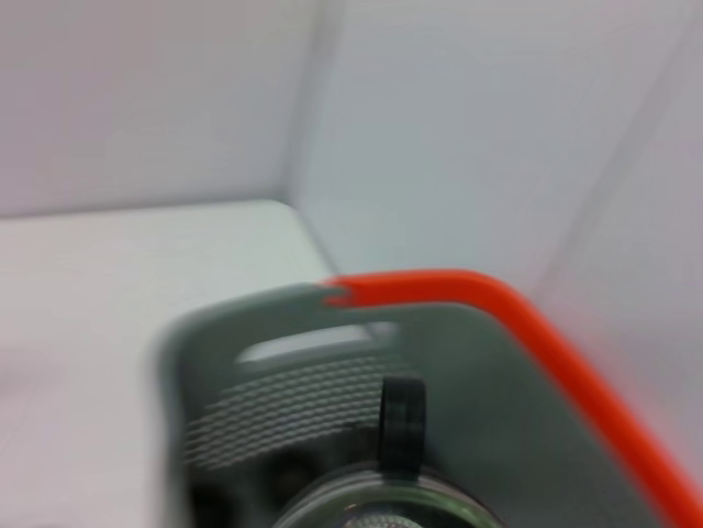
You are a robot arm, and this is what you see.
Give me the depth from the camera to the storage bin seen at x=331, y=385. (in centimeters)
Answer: I'd say 50.0 cm.
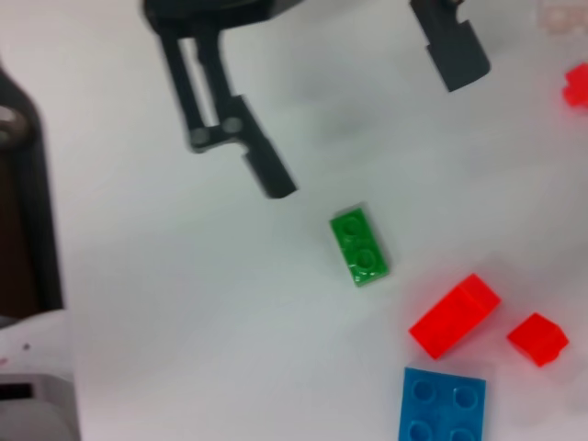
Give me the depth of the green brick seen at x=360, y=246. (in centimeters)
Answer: I'd say 24.3 cm.
